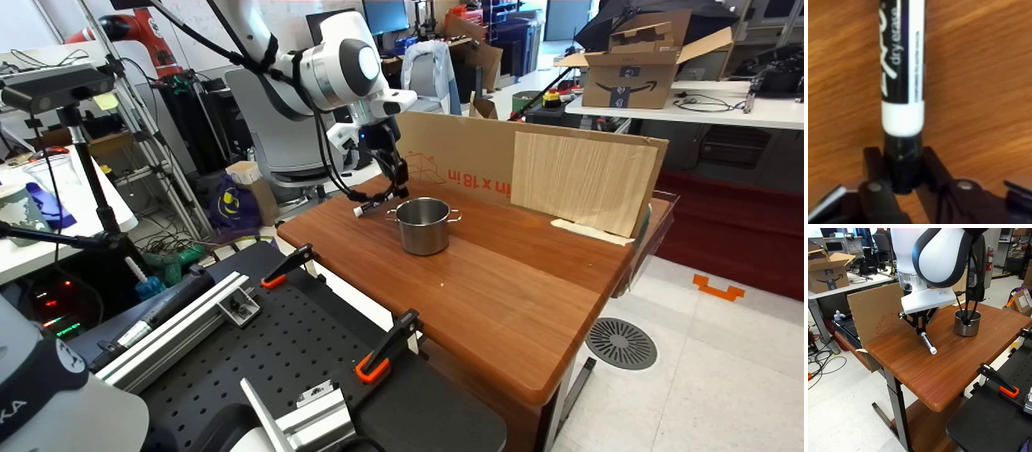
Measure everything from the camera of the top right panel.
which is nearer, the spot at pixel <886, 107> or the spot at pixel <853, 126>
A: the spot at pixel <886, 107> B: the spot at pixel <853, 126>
A
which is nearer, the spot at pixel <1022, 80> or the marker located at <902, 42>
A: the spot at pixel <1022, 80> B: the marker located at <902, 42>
B
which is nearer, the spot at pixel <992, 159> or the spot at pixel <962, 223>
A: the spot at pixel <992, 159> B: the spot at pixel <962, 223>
B
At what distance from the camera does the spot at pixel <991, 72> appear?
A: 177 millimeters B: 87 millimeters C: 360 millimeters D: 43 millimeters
A
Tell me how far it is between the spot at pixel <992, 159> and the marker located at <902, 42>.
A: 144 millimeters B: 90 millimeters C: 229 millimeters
B
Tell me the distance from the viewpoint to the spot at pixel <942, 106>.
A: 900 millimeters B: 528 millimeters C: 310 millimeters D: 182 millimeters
D
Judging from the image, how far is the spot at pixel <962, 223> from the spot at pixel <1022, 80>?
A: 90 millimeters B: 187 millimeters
A
